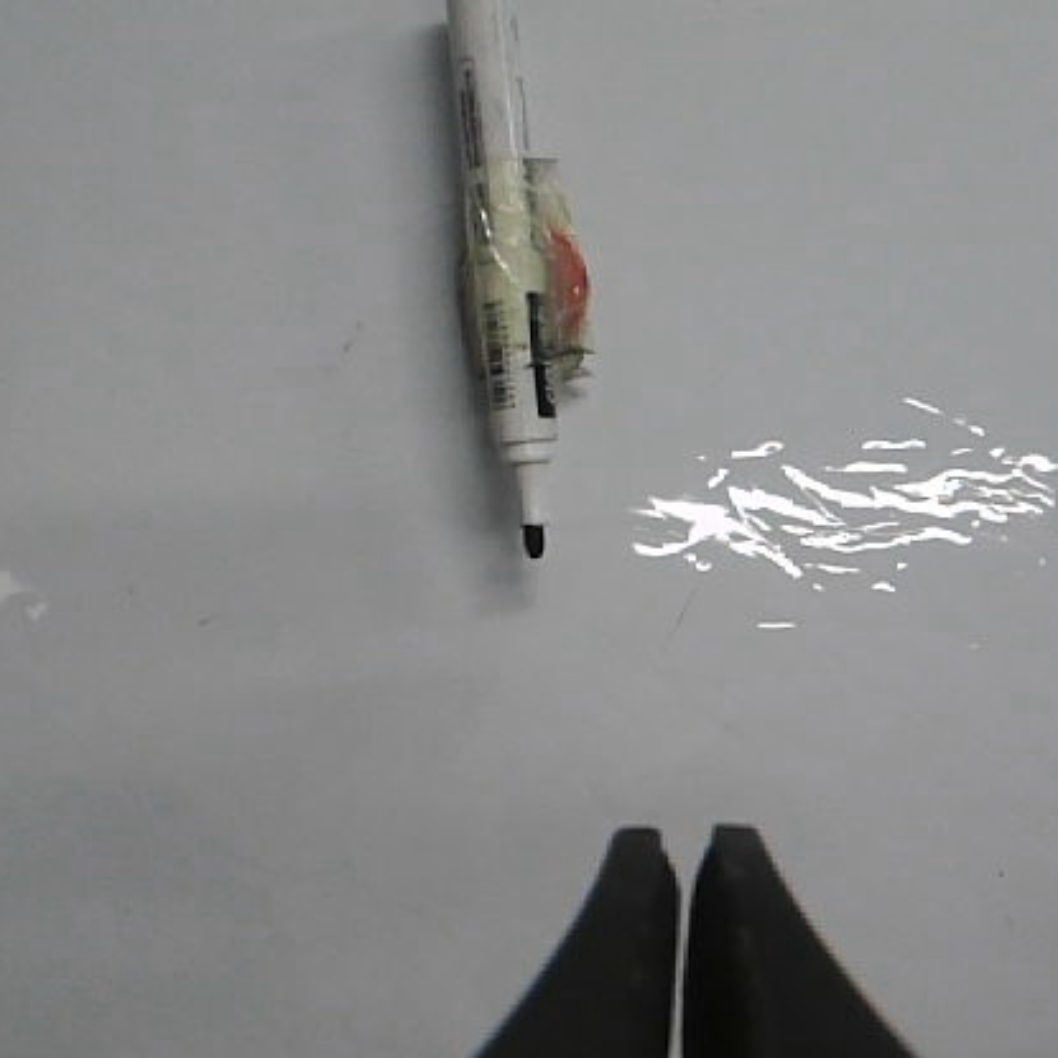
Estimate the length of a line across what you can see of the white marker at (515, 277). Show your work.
Physical size ~ 1.7 cm
Opposite edges: (468, 280), (547, 275)
Size in the image = sqrt((547 - 468)**2 + (280 - 275)**2) = 79 px
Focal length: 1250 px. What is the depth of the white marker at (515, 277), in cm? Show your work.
Depth = focal length * physical size / size in the image = 1250 * 1.7 / 79 = 26.9 cm
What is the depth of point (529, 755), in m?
0.30
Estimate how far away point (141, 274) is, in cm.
28.9
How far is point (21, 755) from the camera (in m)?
0.29
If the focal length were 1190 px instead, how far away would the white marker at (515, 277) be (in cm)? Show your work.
Depth = focal length * physical size / size in the image = 1190 * 1.7 / 79 = 25.6 cm
